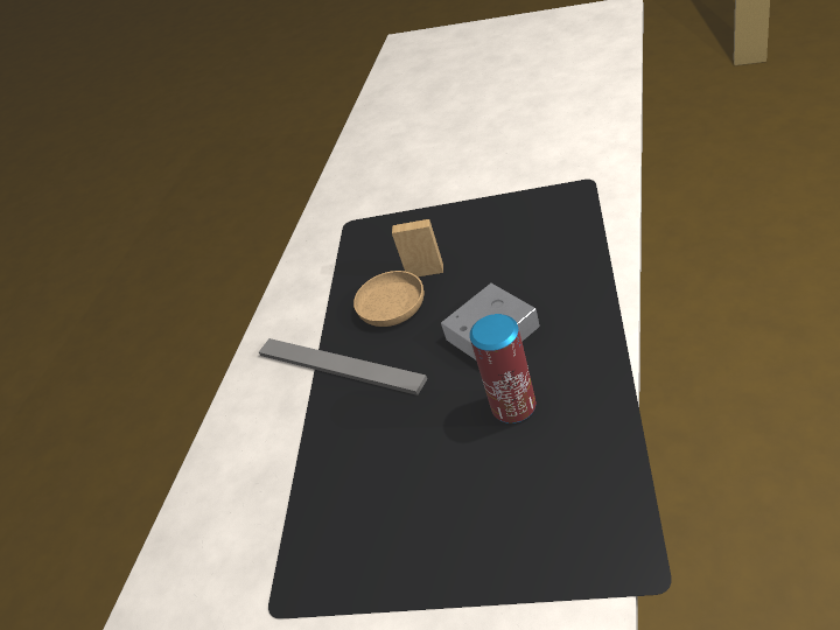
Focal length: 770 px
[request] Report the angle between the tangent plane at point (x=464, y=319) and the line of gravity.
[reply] Approx. 90 degrees
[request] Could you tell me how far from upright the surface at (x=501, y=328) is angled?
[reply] Approx. 90 degrees
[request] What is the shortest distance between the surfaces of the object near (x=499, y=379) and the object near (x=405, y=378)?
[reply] Approx. 3.8 inches
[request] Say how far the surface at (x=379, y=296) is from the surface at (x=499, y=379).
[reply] Approx. 12.6 inches
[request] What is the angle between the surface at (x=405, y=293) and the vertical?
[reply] Approx. 90 degrees
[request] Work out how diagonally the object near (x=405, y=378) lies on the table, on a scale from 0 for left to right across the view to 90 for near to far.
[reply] Approx. 28 degrees
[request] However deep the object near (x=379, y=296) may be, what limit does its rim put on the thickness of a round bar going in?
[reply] Approx. 3.8 inches
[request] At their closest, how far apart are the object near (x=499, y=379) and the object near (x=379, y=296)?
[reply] Approx. 7.4 inches
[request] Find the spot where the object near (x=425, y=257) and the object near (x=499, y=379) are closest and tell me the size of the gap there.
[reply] Approx. 9.8 inches
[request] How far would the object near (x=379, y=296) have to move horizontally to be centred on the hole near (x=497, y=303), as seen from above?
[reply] Approx. 6.6 inches
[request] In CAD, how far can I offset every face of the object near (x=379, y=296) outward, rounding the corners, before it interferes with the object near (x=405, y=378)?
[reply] Approx. 2.3 inches
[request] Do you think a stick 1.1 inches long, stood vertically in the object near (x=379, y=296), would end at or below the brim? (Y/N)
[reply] N
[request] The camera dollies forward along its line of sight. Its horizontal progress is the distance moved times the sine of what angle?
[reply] Approx. 48 degrees
